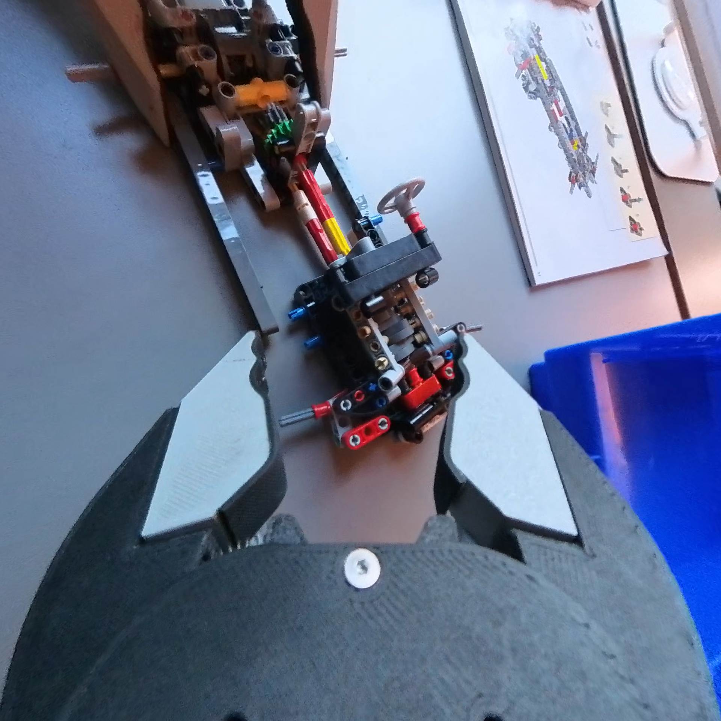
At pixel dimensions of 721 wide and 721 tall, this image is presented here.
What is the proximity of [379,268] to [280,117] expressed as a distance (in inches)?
3.43

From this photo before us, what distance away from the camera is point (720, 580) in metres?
0.247

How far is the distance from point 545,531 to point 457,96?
11.21 inches

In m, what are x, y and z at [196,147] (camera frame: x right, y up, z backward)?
(-0.075, 0.098, -0.139)

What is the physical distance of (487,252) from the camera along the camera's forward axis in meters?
0.219

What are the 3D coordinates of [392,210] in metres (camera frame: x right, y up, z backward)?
(0.015, 0.069, -0.140)

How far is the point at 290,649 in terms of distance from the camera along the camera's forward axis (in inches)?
1.63

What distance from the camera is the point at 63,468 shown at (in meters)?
0.116

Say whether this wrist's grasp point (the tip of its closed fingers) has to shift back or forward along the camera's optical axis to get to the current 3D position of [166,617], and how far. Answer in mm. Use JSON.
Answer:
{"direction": "back", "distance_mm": 109}

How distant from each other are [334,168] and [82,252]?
125 mm

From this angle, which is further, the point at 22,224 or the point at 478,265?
the point at 478,265

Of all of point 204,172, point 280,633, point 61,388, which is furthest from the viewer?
point 204,172

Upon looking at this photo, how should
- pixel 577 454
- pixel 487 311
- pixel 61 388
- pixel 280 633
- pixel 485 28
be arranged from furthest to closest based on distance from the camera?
1. pixel 485 28
2. pixel 487 311
3. pixel 61 388
4. pixel 577 454
5. pixel 280 633

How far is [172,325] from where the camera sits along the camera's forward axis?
0.136m

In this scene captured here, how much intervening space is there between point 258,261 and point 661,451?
14.49 inches

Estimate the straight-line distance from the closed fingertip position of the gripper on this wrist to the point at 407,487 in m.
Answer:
0.093

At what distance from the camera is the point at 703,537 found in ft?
0.926

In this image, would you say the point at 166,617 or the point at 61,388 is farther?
the point at 61,388

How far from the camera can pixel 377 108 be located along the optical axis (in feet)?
0.636

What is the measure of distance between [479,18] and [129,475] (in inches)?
14.44

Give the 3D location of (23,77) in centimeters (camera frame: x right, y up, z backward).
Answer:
(-13.9, 11.6, -12.5)

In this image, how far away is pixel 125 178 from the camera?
13.5cm

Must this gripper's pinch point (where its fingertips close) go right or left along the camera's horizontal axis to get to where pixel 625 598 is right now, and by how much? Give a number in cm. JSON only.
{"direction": "right", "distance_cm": 4.4}

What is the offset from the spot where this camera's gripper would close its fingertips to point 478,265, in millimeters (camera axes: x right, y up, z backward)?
(84, 53, -61)

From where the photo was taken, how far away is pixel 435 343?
14.6 cm

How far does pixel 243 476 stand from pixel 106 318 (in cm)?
10.8

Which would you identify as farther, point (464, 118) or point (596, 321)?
point (596, 321)
